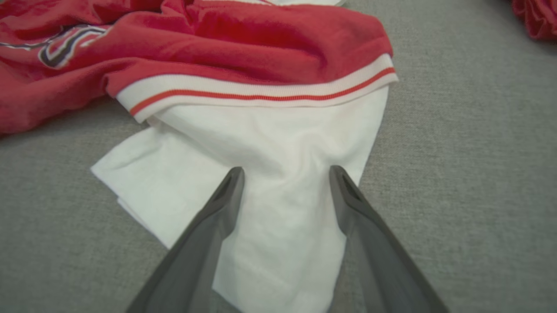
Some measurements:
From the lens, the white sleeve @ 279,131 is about 11.3cm away.
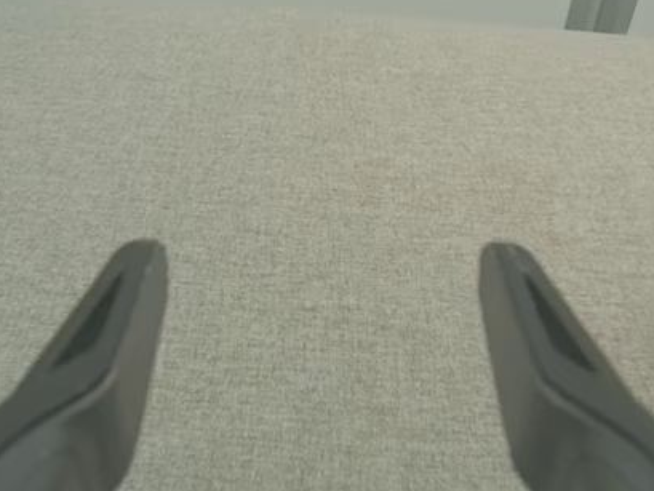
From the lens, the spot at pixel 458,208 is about 30.3cm away.
